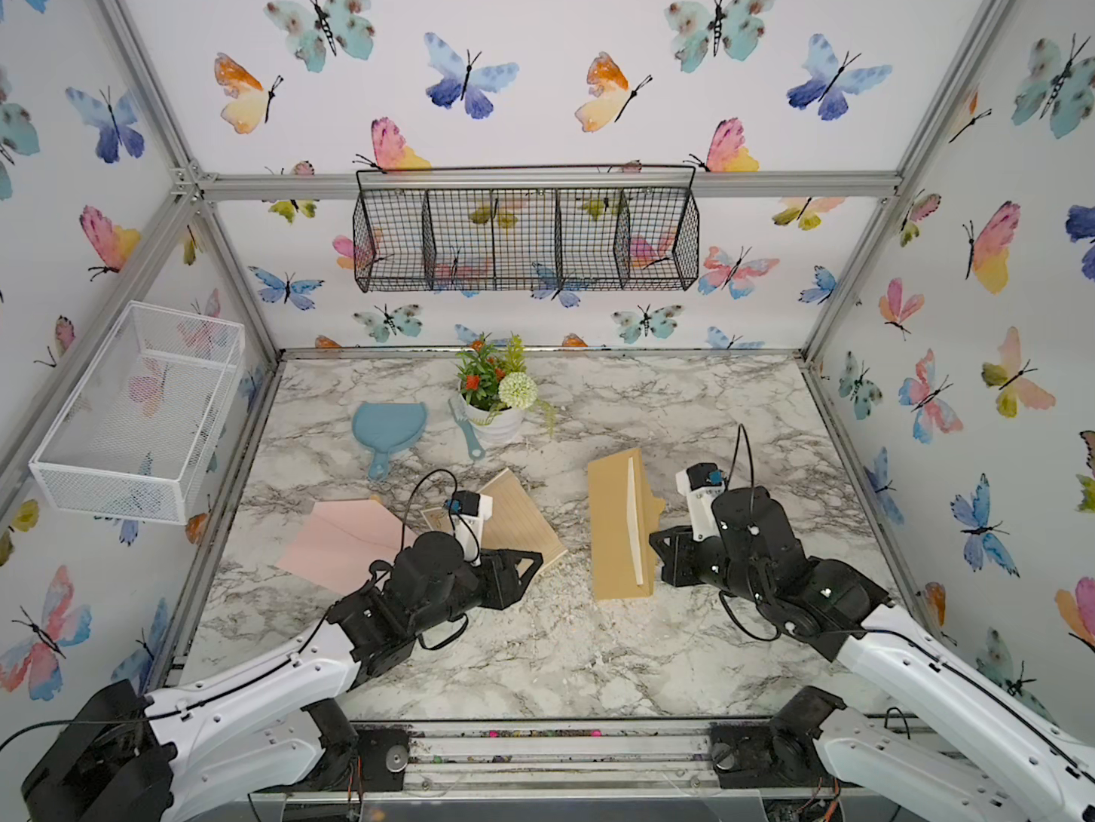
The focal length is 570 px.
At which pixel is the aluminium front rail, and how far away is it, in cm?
(646, 758), 76.6 cm
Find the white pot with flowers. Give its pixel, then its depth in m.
(495, 388), 0.969 m
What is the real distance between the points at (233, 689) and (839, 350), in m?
1.212
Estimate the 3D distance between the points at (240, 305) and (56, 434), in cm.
57.3
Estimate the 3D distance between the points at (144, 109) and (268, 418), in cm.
55.2
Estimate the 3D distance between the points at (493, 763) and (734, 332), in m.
0.946
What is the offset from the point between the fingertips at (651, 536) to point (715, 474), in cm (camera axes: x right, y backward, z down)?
5.6, 9.2, -9.6
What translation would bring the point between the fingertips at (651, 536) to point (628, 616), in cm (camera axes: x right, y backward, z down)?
-1.2, -9.7, 14.5
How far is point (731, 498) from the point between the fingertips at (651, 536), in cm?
19.5
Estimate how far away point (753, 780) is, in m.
0.736
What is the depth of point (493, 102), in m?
0.878
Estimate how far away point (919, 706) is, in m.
0.483
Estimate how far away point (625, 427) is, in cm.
111.2
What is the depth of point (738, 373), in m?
1.207
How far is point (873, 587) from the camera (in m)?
0.537
